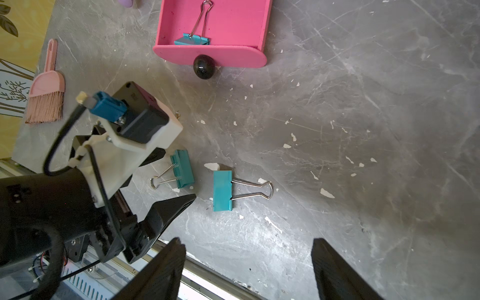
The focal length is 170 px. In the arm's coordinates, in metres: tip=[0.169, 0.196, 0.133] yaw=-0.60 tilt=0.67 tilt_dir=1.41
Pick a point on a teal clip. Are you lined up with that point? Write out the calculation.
Teal clip: pixel (180, 159)
Going straight down, the gripper lands at: (277, 206)
Gap right in the picture ≈ -0.142 m
Gap up in the picture ≈ 0.058 m
Picture right, in the arm's axes = (cos(yaw), sin(yaw)) = (cos(-0.60), sin(-0.60)) = (0.825, -0.565)
Picture up, in the arm's axes = (-sin(yaw), cos(yaw)) = (0.565, 0.825)
Move = gap right * picture right + gap up * picture up = -0.142 * (0.825, -0.565) + 0.058 * (0.565, 0.825) = (-0.084, 0.128) m
Target = tip + move = (0.169, 0.196) + (-0.084, 0.128) = (0.085, 0.324) m
Distance to move = sqrt((-0.084)^2 + 0.128^2) = 0.153 m
Lined up (within 0.02 m)? 0.153 >= 0.02, so no
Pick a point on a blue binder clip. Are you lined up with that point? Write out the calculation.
Blue binder clip: pixel (224, 180)
Going straight down, the gripper lands at: (277, 206)
Gap right in the picture ≈ -0.069 m
Gap up in the picture ≈ 0.030 m
Picture right, in the arm's axes = (cos(yaw), sin(yaw)) = (cos(-0.60), sin(-0.60)) = (0.825, -0.565)
Picture up, in the arm's axes = (-sin(yaw), cos(yaw)) = (0.565, 0.825)
Move = gap right * picture right + gap up * picture up = -0.069 * (0.825, -0.565) + 0.030 * (0.565, 0.825) = (-0.040, 0.064) m
Target = tip + move = (0.169, 0.196) + (-0.040, 0.064) = (0.129, 0.260) m
Distance to move = sqrt((-0.040)^2 + 0.064^2) = 0.075 m
Lined up (within 0.02 m)? 0.075 >= 0.02, so no
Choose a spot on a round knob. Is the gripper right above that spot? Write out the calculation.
Round knob: pixel (204, 64)
Going straight down, the gripper lands at: (277, 206)
Gap right in the picture ≈ -0.092 m
Gap up in the picture ≈ 0.179 m
Picture right, in the arm's axes = (cos(yaw), sin(yaw)) = (cos(-0.60), sin(-0.60)) = (0.825, -0.565)
Picture up, in the arm's axes = (-sin(yaw), cos(yaw)) = (0.565, 0.825)
Move = gap right * picture right + gap up * picture up = -0.092 * (0.825, -0.565) + 0.179 * (0.565, 0.825) = (0.025, 0.200) m
Target = tip + move = (0.169, 0.196) + (0.025, 0.200) = (0.194, 0.396) m
Distance to move = sqrt(0.025^2 + 0.200^2) = 0.202 m
Lined up (within 0.02 m)? 0.202 >= 0.02, so no
